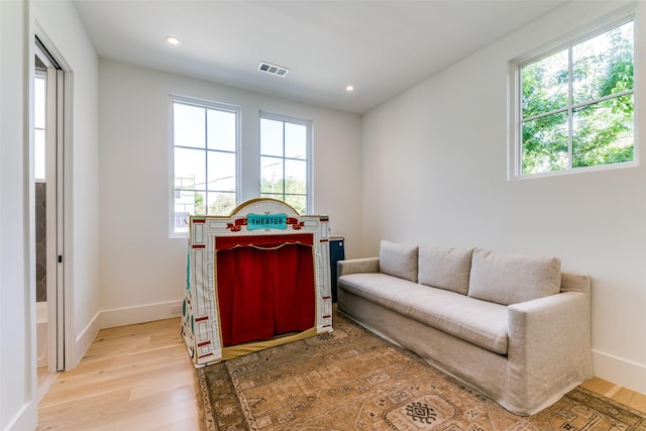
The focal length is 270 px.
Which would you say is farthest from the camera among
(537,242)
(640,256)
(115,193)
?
(115,193)

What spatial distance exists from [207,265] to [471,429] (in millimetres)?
2019

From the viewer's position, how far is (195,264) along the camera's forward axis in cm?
213

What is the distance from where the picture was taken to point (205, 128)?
3.37 meters

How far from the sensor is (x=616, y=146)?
192cm

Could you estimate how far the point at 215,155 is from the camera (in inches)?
134

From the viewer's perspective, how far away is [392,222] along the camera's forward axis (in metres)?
3.78

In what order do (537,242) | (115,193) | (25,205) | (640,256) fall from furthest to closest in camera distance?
(115,193), (537,242), (640,256), (25,205)

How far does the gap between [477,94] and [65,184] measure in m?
3.73

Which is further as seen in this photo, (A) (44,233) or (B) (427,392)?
(A) (44,233)

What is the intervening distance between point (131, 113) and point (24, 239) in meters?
2.03

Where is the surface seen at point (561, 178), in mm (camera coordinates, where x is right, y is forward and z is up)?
(1872, 2107, 293)

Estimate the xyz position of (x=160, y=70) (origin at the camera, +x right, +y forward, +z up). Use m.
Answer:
(-1.84, 3.06, 1.65)

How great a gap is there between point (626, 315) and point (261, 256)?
2691mm

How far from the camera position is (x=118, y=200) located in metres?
2.88

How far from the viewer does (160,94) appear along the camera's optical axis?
307cm

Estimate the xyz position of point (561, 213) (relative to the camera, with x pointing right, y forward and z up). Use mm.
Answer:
(1867, 2102, 16)

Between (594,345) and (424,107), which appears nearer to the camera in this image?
(594,345)

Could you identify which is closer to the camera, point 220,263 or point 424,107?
point 220,263

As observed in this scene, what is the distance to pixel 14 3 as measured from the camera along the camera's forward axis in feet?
4.40

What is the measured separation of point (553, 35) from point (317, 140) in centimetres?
270

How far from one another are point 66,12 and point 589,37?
155 inches

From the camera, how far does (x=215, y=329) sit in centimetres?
218
